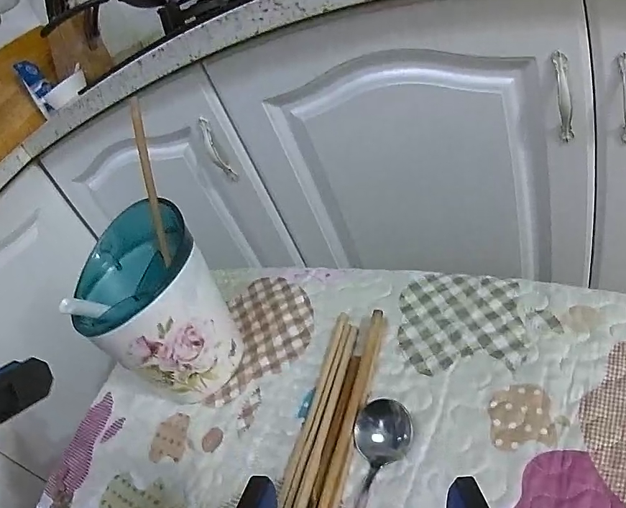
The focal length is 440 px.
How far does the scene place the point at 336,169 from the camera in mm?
588

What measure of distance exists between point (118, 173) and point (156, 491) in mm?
576

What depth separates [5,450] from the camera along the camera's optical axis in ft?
2.031

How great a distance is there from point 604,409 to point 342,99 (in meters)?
0.429

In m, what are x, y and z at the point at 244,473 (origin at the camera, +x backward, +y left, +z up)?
(-0.285, 0.052, -0.153)

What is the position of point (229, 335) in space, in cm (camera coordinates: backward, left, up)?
(-36.6, 7.1, -6.7)

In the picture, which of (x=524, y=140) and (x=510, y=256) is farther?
(x=510, y=256)

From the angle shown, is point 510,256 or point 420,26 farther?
point 510,256

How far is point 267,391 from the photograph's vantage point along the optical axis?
13.33 inches

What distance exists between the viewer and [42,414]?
706mm

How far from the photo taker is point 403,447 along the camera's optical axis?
0.251 metres

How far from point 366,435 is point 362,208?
0.404 m

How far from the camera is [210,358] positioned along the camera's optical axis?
13.60 inches

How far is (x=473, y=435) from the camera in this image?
245 mm

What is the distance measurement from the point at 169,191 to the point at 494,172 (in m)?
0.497

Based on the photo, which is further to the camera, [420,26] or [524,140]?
[524,140]

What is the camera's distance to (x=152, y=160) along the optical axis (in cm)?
67.5
